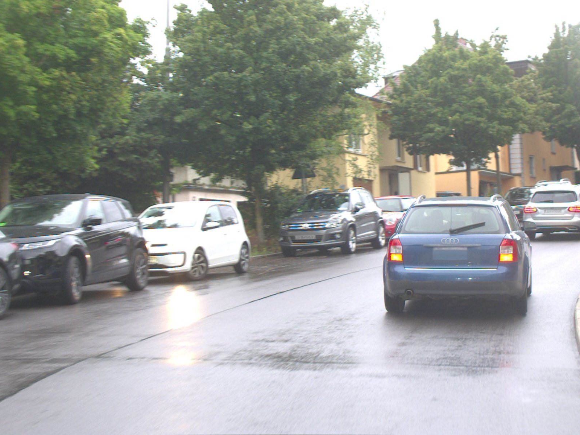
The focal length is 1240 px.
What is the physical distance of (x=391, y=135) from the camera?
2233 inches

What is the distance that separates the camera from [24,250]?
53.5 feet

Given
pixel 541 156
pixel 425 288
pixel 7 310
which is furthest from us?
pixel 541 156

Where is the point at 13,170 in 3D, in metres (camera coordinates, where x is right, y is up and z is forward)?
(-5.69, 0.96, 25.55)

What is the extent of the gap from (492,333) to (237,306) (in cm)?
386

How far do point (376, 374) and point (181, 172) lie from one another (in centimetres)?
2473

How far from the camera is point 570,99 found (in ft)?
237

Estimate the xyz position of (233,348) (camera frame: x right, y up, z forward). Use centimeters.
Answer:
(-55, -128, 1219)

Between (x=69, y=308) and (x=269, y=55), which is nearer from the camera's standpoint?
(x=69, y=308)

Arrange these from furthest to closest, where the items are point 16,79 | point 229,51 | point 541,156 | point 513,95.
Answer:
1. point 541,156
2. point 513,95
3. point 229,51
4. point 16,79

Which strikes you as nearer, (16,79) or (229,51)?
(16,79)

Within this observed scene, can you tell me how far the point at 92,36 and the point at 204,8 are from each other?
1297cm

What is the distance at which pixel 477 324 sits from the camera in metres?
14.3

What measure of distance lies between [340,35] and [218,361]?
23344 millimetres

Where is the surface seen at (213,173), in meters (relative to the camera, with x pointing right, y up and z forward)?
(-2.20, 1.27, 35.57)

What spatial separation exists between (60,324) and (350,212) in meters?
16.8

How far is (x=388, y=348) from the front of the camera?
12.1m

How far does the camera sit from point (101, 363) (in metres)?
11.1

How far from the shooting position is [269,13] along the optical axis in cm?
3426

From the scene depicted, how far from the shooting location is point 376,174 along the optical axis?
52056 mm

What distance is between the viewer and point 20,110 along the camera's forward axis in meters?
20.7

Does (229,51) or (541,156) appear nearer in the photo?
(229,51)

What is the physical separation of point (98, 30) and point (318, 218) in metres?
10.2
